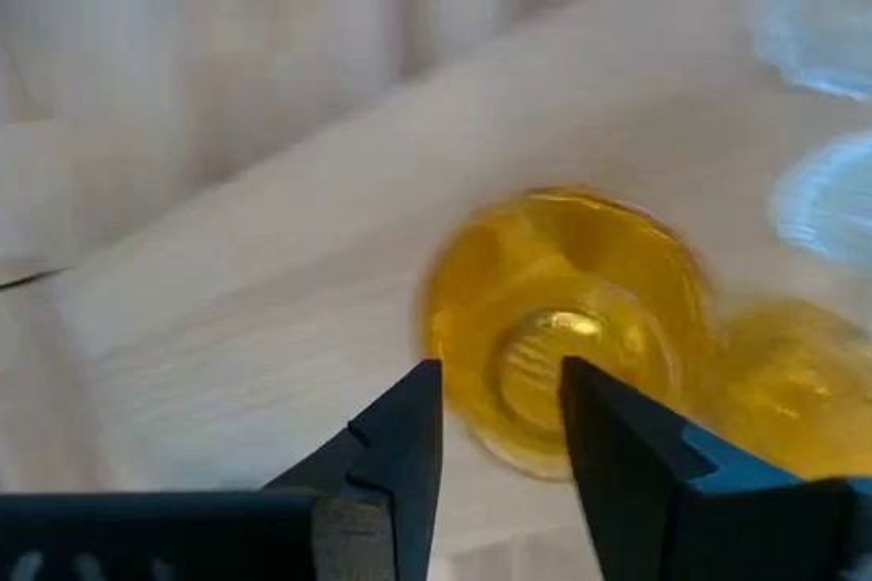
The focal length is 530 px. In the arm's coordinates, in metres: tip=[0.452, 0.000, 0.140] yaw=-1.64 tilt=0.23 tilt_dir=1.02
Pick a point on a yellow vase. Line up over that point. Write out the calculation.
Yellow vase: at (567, 280)
Spot straight below the gripper: (531, 282)
Error right in the picture ≈ 0.013 m
Error up in the picture ≈ 0.002 m
Picture right, in the arm's axes = (cos(yaw), sin(yaw)) = (cos(-1.64), sin(-1.64)) = (-0.069, -0.998)
Picture up, in the arm's axes = (-sin(yaw), cos(yaw)) = (0.998, -0.069)
Move = error right × picture right + error up × picture up = 0.013 × (-0.069, -0.998) + 0.002 × (0.998, -0.069) = (0.001, -0.013) m
Target = tip + move = (0.452, 0.000) + (0.001, -0.013) = (0.453, -0.013) m
Length of the move = √(0.001² + (-0.013)²) = 0.013 m
Lined up before the move (within 0.02 m)? 0.013 < 0.02, so yes
